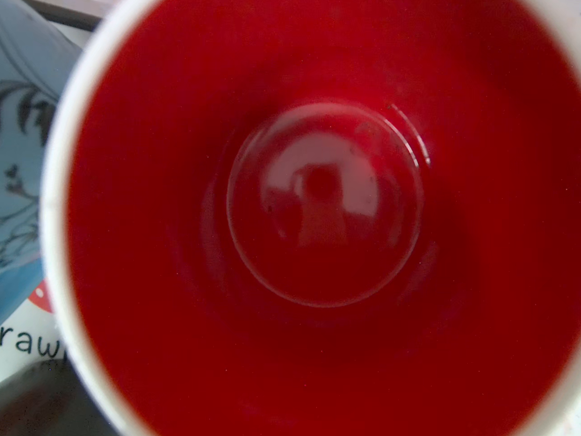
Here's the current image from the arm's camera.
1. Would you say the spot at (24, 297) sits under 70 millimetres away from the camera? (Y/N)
N
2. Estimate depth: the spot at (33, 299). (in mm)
around 178 millimetres
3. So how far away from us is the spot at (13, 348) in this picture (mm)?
around 181 millimetres
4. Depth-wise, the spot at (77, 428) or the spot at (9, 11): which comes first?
the spot at (9, 11)
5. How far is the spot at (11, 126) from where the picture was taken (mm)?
around 68 millimetres
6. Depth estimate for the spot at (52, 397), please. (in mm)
around 155 millimetres
